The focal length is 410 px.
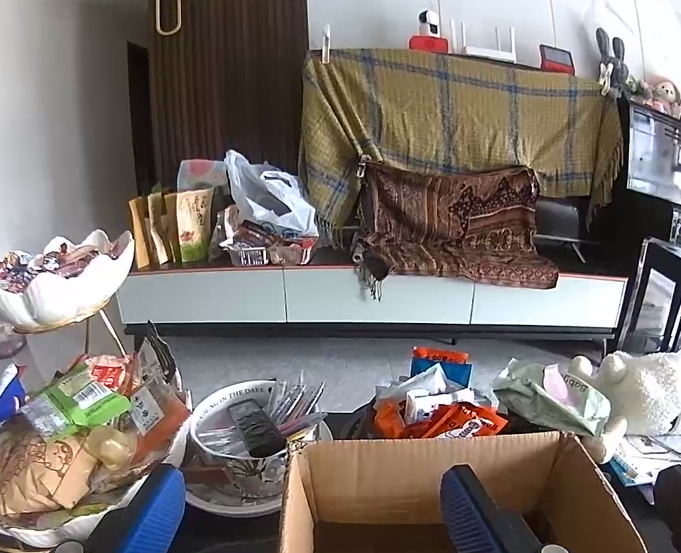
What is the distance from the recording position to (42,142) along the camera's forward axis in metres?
2.171

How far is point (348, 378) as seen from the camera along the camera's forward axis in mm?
1336

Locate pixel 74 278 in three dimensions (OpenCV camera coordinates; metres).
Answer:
(-0.247, -0.010, 0.329)

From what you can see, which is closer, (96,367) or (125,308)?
(96,367)

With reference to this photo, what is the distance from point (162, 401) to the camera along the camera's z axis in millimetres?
362

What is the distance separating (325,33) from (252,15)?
386 mm

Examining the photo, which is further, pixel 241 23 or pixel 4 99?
pixel 4 99

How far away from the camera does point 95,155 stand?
2.843 m

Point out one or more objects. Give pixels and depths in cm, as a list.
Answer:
- two-tier white snack stand (57, 292): 31.6 cm
- open cardboard box (364, 484): 28.2 cm
- white plush sheep (662, 395): 40.6 cm

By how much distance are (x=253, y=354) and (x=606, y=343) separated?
4.704 feet

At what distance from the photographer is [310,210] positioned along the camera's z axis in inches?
58.18

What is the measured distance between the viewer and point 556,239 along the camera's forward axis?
156.1cm

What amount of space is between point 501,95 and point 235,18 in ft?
3.604

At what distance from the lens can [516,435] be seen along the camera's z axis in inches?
11.07

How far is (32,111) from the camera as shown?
200.6 centimetres

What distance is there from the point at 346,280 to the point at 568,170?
39.85 inches

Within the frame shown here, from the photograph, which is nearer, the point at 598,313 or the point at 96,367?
the point at 96,367

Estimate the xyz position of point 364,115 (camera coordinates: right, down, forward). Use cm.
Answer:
(9.4, -59.6, 142.7)
